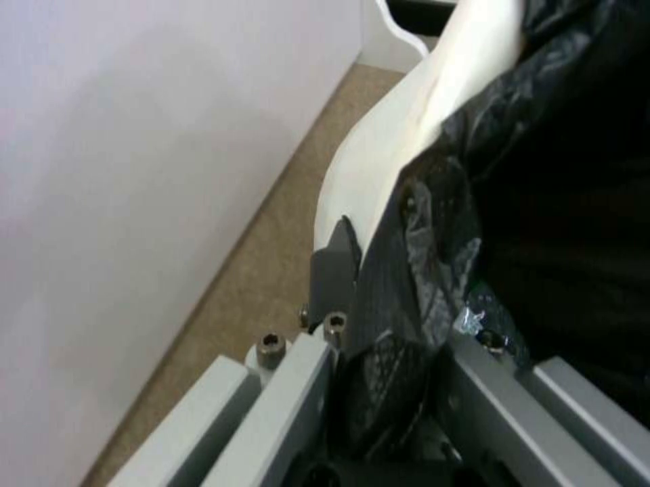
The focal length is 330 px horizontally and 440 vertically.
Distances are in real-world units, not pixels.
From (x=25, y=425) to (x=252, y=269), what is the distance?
9.56 inches

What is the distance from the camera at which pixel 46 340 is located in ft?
0.816

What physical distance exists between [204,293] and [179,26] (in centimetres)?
22.9

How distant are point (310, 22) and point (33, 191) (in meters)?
0.369

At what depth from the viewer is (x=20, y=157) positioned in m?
0.211

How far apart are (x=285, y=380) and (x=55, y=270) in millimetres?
241

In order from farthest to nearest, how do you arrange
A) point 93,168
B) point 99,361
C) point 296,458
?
point 99,361
point 93,168
point 296,458

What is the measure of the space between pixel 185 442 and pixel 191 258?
0.309m

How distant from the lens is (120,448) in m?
0.337

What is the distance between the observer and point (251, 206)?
0.445 metres

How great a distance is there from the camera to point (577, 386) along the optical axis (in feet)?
0.301

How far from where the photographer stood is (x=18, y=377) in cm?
23.7

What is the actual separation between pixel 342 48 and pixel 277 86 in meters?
0.194

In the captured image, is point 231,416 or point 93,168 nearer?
point 231,416

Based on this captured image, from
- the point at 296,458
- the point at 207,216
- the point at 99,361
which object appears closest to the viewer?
the point at 296,458

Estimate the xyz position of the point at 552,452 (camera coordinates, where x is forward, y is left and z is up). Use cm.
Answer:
(7.6, -5.3, -3.7)

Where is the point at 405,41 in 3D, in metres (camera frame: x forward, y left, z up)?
(0.598, -0.147, 0.272)

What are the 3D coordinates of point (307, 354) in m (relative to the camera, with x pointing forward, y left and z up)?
(0.102, 0.005, -0.026)

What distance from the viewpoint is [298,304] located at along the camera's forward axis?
16.14 inches

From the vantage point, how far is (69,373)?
0.270 meters

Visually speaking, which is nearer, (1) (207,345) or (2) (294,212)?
(1) (207,345)

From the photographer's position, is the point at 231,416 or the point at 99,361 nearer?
the point at 231,416

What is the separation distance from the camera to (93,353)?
0.938 ft
